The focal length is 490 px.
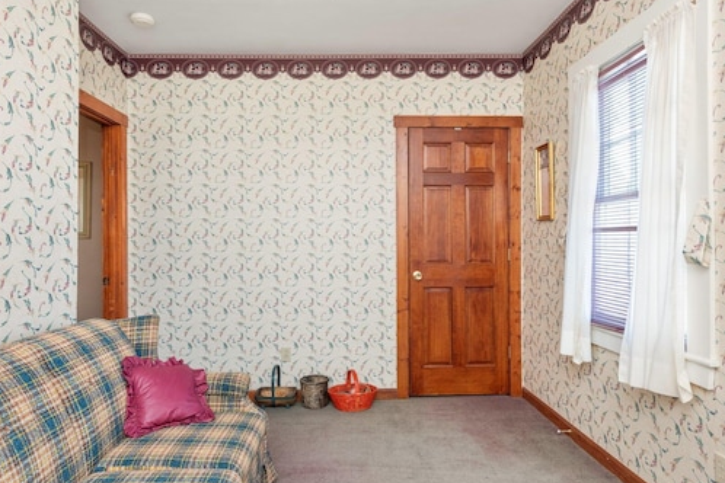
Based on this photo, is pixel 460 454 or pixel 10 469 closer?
pixel 10 469

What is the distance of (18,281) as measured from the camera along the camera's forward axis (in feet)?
6.71

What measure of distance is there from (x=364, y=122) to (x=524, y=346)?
7.11 feet

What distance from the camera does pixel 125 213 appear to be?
3736 mm

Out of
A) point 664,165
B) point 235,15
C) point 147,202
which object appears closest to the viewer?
point 664,165

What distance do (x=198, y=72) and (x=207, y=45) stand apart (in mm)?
283

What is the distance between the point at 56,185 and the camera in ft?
7.52

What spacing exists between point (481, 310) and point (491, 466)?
1413 mm

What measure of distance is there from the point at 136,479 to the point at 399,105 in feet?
10.1

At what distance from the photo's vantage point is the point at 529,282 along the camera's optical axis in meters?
3.84

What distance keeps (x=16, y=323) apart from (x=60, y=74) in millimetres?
1174

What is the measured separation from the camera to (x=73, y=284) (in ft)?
8.05

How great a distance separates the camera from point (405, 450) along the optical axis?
2.93m

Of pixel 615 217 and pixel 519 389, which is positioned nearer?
pixel 615 217

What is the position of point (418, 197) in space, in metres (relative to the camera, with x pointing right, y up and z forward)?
(0.44, 0.35, 3.90)

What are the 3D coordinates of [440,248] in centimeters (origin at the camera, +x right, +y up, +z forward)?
(61, -5, 392)

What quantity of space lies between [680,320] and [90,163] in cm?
479

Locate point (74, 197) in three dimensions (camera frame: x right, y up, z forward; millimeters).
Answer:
(-1457, 225, 2453)

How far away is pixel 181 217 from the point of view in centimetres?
379

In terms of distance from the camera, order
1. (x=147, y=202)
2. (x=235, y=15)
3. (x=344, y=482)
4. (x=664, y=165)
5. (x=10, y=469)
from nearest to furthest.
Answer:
1. (x=10, y=469)
2. (x=664, y=165)
3. (x=344, y=482)
4. (x=235, y=15)
5. (x=147, y=202)

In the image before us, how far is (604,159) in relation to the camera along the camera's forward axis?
2758 millimetres

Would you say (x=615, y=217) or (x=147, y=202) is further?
(x=147, y=202)

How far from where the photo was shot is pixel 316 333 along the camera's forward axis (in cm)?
388
